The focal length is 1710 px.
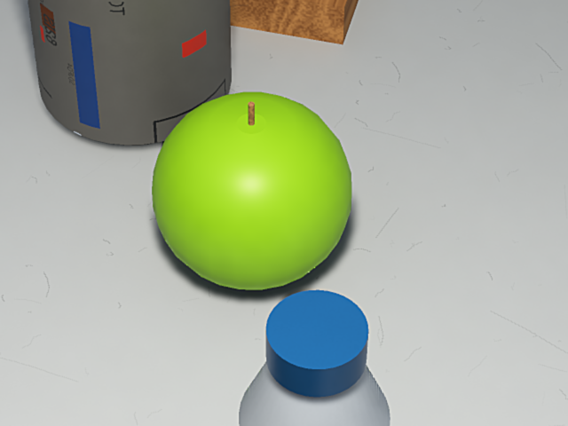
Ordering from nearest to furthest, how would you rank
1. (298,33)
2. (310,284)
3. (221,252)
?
(221,252), (310,284), (298,33)

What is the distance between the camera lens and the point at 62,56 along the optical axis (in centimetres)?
71.3

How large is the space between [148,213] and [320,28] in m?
0.134

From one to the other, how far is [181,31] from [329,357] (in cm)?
24.8

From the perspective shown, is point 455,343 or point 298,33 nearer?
point 455,343

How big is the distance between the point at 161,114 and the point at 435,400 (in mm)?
176

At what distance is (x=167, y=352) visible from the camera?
2.190 feet

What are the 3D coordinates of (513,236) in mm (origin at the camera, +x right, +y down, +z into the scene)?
(96, 10, 711)

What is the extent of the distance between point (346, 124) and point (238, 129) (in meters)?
0.117

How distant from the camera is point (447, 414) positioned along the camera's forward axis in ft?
2.125

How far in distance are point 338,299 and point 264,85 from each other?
0.283 m

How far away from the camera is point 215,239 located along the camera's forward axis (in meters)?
0.645

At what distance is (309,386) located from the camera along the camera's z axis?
1.618ft

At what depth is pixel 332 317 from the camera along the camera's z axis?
1.642 ft

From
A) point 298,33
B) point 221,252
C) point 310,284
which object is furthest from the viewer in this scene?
point 298,33

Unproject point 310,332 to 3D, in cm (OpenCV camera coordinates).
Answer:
(0.8, 3.5, 49.7)

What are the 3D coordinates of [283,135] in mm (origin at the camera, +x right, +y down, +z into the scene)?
(0, -30, 649)

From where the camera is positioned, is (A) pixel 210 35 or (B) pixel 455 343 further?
(A) pixel 210 35

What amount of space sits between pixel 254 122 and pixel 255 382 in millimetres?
155

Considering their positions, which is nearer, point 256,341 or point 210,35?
point 256,341

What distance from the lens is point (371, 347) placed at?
2.198 feet

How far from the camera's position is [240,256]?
0.647 metres

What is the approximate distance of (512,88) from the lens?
30.48 inches
